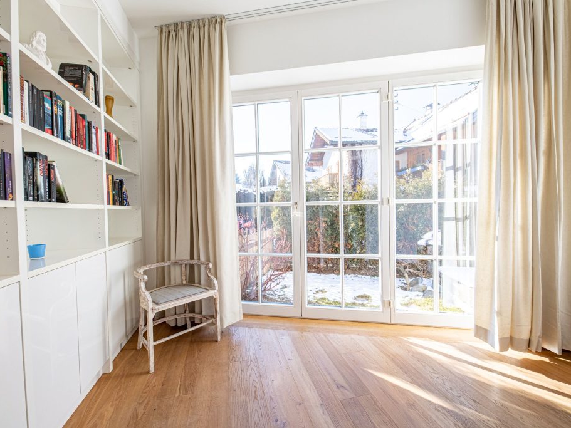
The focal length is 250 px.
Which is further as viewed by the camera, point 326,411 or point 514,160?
point 514,160

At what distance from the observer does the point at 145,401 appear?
1.40m

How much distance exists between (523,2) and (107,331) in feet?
11.7

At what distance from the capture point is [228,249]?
2.07 m

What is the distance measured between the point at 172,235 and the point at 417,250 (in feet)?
6.81

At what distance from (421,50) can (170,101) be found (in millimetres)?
1999

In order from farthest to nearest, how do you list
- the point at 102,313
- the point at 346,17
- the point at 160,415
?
the point at 346,17
the point at 102,313
the point at 160,415

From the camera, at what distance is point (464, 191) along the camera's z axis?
208 centimetres

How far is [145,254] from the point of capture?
7.48 ft

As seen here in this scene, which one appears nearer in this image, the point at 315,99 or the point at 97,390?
the point at 97,390

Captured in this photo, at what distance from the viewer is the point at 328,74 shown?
2.17m

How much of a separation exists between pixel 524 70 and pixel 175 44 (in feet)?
8.47

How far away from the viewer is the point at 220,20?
6.66ft

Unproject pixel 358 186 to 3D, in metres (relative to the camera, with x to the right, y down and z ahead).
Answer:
(0.65, -0.25, 2.24)

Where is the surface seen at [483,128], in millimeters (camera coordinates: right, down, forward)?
(1412, -613, 1790)

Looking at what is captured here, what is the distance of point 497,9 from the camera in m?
1.75

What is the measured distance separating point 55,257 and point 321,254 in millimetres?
1835

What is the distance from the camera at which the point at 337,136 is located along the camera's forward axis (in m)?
2.26

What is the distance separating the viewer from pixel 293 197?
7.62ft

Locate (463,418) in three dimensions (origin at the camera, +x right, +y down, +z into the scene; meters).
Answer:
(0.88, 1.01, 1.25)

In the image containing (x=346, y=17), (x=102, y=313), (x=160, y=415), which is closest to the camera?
(x=160, y=415)

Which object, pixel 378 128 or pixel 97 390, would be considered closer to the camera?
pixel 97 390

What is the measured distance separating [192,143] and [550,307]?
9.39 feet
